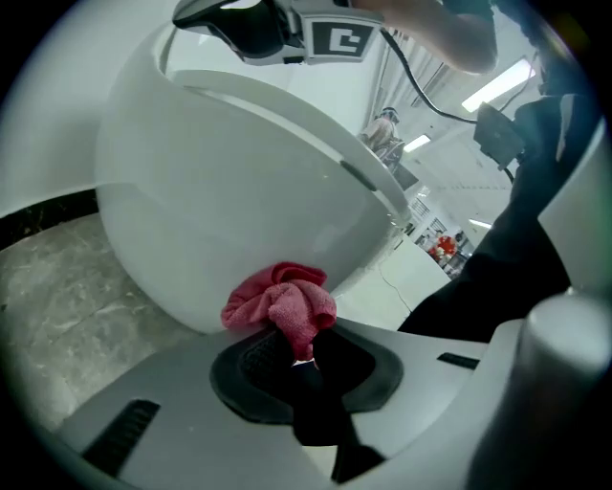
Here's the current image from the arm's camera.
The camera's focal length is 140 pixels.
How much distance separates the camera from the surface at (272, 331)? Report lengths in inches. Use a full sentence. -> In this image, the depth of the surface at (272, 331) is roughly 3.1 inches.
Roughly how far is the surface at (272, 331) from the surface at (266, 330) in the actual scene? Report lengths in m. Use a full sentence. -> The direct distance between the surface at (272, 331) and the surface at (266, 330) works out to 0.004 metres.
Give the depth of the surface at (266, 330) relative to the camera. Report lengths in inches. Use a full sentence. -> The surface at (266, 330) is at a depth of 3.1 inches.
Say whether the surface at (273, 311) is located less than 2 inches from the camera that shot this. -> No
